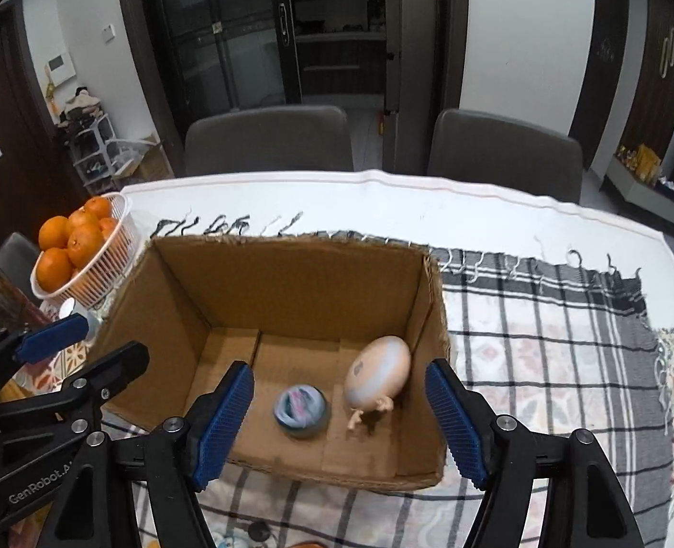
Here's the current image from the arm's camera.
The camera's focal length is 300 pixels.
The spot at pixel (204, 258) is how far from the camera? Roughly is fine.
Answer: 9 inches
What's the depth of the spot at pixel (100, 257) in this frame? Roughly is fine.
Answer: 13 inches
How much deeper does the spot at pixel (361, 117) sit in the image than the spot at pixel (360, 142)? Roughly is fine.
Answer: 13 inches
